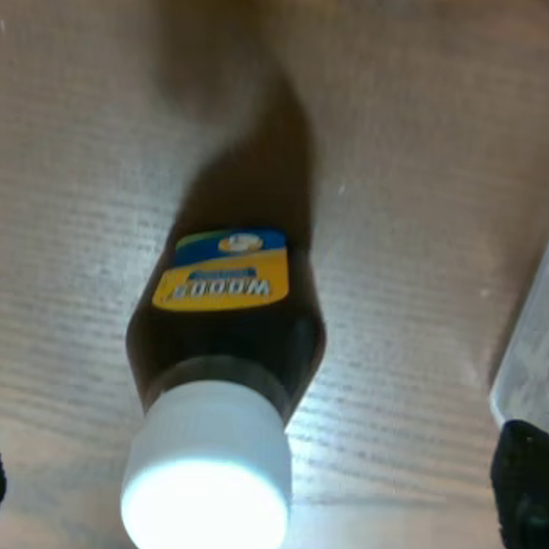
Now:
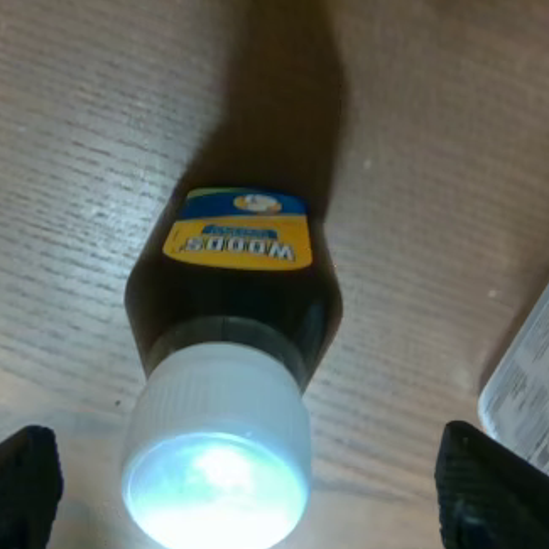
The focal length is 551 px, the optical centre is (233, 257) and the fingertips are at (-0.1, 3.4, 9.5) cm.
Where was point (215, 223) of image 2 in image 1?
[199, 269]
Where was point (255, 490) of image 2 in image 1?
[240, 511]
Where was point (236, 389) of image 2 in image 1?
[215, 423]
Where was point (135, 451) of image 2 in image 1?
[128, 486]
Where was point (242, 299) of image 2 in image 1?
[224, 338]
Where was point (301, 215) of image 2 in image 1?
[281, 248]
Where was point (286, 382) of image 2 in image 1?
[265, 411]
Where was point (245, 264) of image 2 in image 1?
[225, 305]
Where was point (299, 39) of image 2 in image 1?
[258, 88]
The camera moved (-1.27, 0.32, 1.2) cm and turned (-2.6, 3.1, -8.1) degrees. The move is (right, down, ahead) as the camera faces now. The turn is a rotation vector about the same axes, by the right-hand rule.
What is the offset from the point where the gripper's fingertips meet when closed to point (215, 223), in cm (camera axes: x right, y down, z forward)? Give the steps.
In image 1: (199, 269)
Lens distortion: small
Without the rotation = (199, 269) rotated by (2.6, -3.1, 8.1) degrees = (169, 237)
Parallax in x = 169 - 215 = -46 px
Pixels from centre = 169 - 233 = -64 px
Depth = (focal length * move right - pixels from centre * move ahead) / parallax = (551 * (-1.27) - (-64) * 1.2) / (-46) = (-699.77 - (-76.8)) / (-46) = -622.97 / (-46) = 13.5 cm
Right of the camera = (x - centre x) * depth / focal length = (215 - 233) * 13.5 / 551 = -0.4 cm
Down from the camera = (y - centre y) * depth / focal length = (223 - 257) * 13.5 / 551 = -0.8 cm
From the fingertips = (right, down, depth) - fingertips = (-0.4, -0.8, 13.5) - (-0.1, 3.4, 9.5) = (-0.3, -4.2, 4.0) cm
If I closed now, would that point be between the fingertips? no
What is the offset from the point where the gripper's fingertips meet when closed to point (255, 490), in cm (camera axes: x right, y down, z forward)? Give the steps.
In image 1: (240, 511)
Lens distortion: small
Without the rotation = (240, 511) rotated by (2.6, -3.1, 8.1) degrees = (177, 478)
Parallax in x = 177 - 255 = -78 px
Pixels from centre = 177 - 233 = -56 px
Depth = (focal length * move right - pixels from centre * move ahead) / parallax = (551 * (-1.27) - (-56) * 1.2) / (-78) = (-699.77 - (-67.2)) / (-78) = -632.57 / (-78) = 8.1 cm
Right of the camera = (x - centre x) * depth / focal length = (255 - 233) * 8.1 / 551 = 0.3 cm
Down from the camera = (y - centre y) * depth / focal length = (490 - 257) * 8.1 / 551 = 3.4 cm
From the fingertips = (right, down, depth) - fingertips = (0.3, 3.4, 8.1) - (-0.1, 3.4, 9.5) = (0.4, 0.0, -1.4) cm
If I closed now, would that point be between the fingertips? yes
